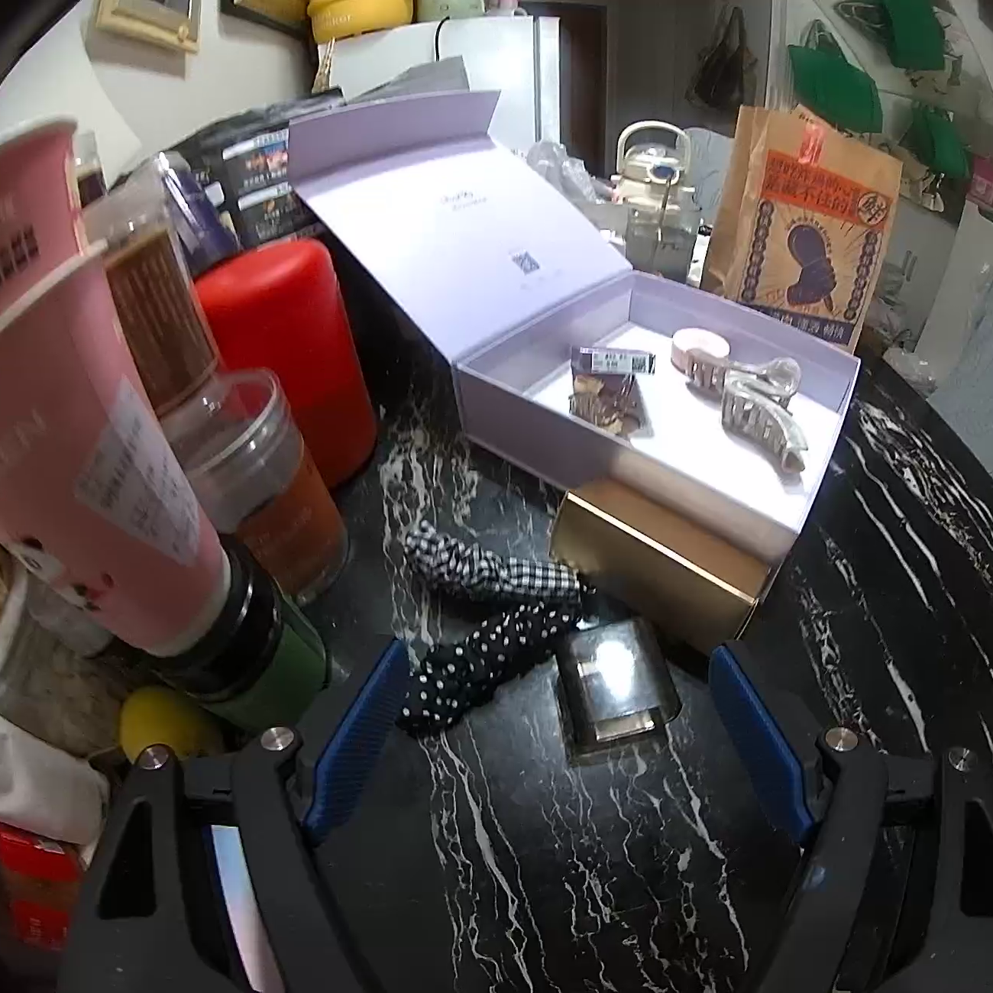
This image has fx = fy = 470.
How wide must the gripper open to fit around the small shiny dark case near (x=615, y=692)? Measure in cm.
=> 4.4 cm
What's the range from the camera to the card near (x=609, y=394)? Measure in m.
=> 0.308 m
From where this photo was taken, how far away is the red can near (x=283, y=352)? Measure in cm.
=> 20.9 cm
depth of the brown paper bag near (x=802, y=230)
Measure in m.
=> 0.309 m
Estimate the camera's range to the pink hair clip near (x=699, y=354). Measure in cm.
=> 33.8 cm
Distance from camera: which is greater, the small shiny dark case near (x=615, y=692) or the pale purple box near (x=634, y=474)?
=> The pale purple box
